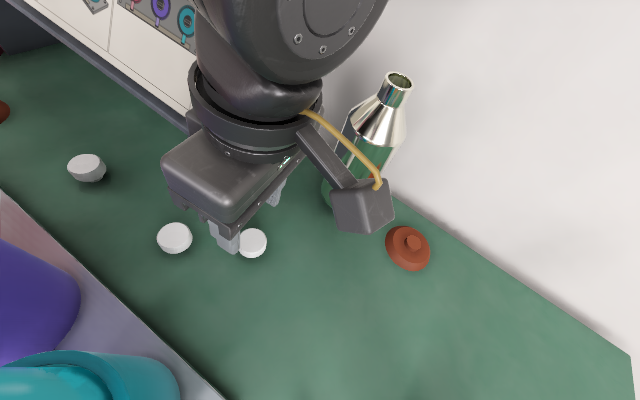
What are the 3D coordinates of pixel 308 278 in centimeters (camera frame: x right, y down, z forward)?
(-1.4, 9.9, 32.2)

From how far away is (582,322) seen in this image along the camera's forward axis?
0.405m

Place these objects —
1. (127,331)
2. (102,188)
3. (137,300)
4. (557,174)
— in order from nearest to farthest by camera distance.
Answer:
(127,331) → (137,300) → (557,174) → (102,188)

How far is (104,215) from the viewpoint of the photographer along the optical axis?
1.015 ft

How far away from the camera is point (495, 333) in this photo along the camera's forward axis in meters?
0.337

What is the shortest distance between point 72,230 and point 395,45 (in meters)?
0.432

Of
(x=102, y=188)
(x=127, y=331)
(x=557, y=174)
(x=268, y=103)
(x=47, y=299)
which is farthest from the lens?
(x=102, y=188)

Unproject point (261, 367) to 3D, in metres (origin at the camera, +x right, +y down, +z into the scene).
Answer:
(-0.060, 0.171, 0.263)

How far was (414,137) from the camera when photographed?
1.204 ft

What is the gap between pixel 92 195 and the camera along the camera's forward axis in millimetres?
319

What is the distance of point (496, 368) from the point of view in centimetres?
31.3

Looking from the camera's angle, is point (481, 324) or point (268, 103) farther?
point (481, 324)

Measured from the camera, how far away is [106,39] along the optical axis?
225 mm

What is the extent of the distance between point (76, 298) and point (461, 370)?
41.7 centimetres

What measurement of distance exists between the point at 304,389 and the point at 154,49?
34.0 centimetres

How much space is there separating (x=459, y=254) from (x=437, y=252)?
38 mm

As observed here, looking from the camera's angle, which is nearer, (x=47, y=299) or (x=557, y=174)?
(x=47, y=299)

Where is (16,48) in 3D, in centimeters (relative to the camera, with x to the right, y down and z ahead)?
(-48.5, -24.2, 41.0)

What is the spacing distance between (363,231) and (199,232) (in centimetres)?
26.5

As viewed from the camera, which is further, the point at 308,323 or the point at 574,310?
the point at 574,310

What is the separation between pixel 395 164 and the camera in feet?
1.364

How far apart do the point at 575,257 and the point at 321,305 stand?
1.141ft

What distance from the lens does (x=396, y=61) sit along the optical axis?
316 mm
